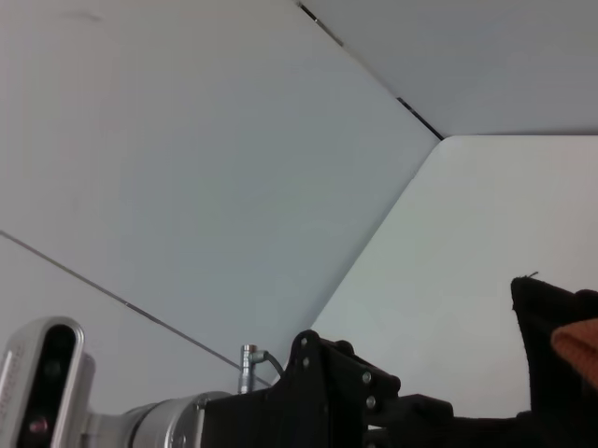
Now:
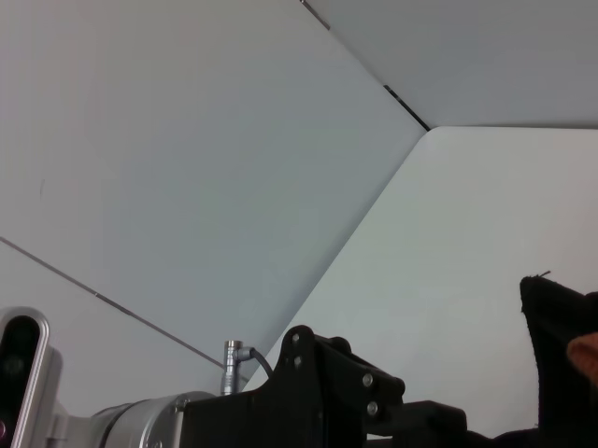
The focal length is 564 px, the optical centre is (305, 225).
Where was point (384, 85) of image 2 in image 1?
[397, 97]
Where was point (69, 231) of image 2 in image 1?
[98, 242]
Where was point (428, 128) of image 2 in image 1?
[441, 137]
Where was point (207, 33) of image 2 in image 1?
[225, 53]
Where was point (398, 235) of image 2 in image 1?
[411, 243]
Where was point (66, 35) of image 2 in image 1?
[94, 60]
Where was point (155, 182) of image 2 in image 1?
[178, 195]
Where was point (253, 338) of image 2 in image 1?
[272, 344]
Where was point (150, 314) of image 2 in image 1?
[175, 320]
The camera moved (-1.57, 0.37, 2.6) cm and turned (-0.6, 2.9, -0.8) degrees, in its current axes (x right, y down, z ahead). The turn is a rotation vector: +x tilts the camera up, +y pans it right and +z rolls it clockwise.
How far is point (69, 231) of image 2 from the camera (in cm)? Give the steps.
Match in image 1: (98, 242)
Lens distortion: small
Without the rotation = (98, 242) rotated by (0.6, -2.9, 0.8) degrees = (65, 233)
Shift in x = 65 - 69 = -4 px, too small to triangulate
Estimated depth: about 60.3 cm
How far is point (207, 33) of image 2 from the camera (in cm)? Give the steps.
Match in image 1: (225, 53)
Lens distortion: small
Without the rotation = (225, 53) rotated by (0.6, -2.9, 0.8) degrees = (198, 44)
Shift in y = 44 - 33 = 11 px
Pixels from centre = 44 - 225 = -181 px
Depth = (focal length * move down - pixels from centre * move ahead) / shift = (564 * 0.37 - (-181) * 2.6) / 11 = (208.68 - (-470.6)) / 11 = 679.28 / 11 = 61.8 cm
